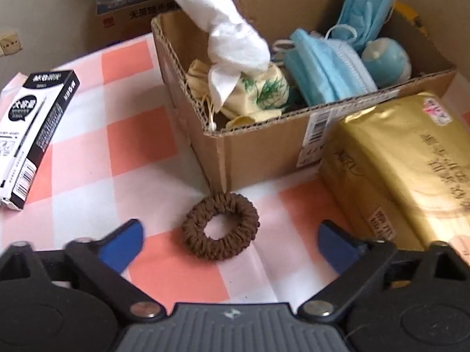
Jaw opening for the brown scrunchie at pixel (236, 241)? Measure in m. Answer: 0.046 m
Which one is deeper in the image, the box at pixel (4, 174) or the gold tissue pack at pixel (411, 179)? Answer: The box
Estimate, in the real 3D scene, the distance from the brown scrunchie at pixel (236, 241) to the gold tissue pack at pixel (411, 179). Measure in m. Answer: 0.104 m
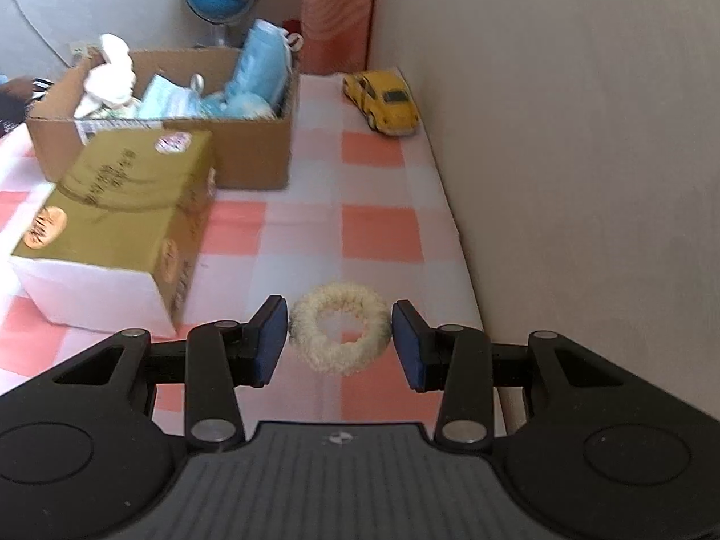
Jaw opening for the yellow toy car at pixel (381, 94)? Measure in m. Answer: 0.052 m
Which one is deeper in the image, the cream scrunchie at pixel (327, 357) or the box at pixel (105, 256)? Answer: The box
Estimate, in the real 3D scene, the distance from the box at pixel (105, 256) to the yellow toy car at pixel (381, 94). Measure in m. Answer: 0.294 m
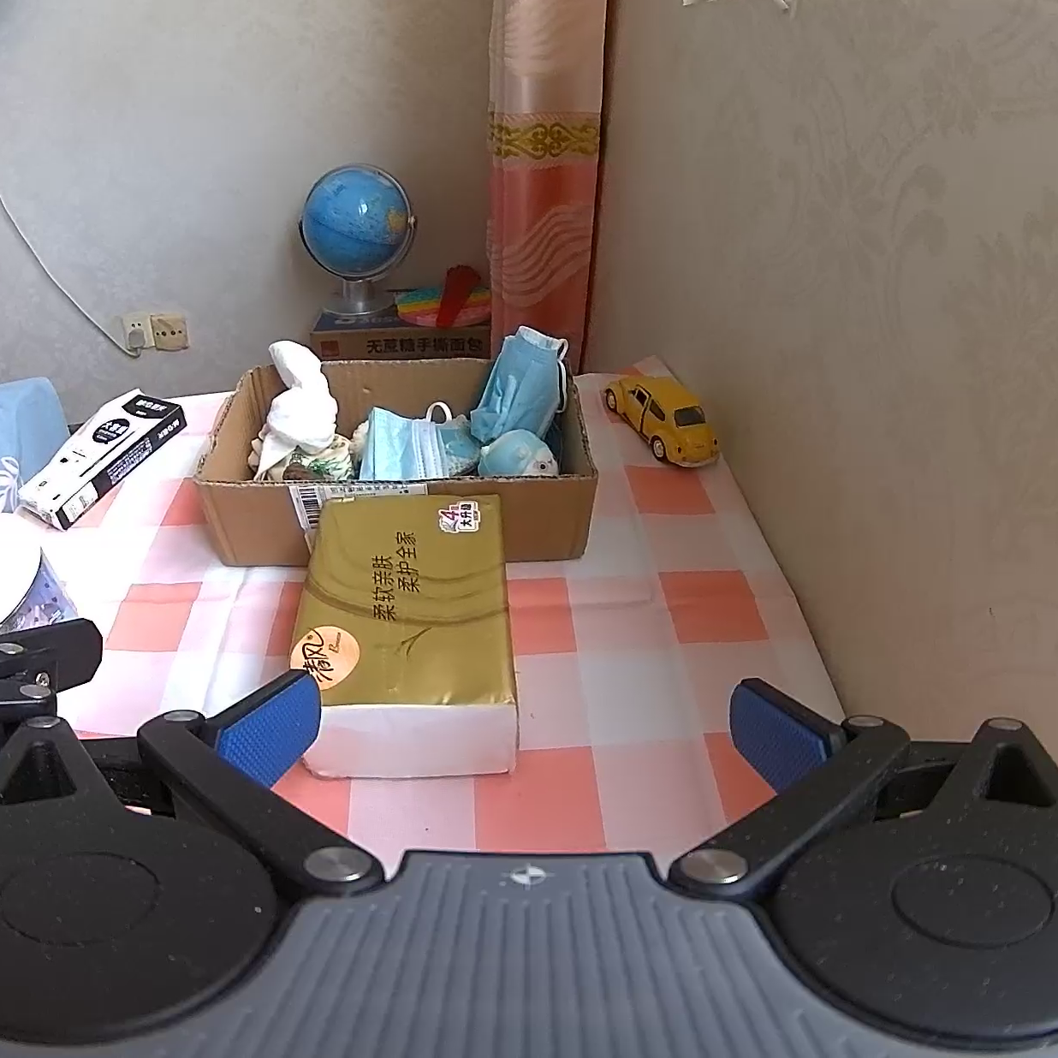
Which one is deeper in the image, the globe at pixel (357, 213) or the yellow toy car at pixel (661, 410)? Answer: The globe
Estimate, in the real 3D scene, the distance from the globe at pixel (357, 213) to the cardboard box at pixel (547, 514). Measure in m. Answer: 0.871 m
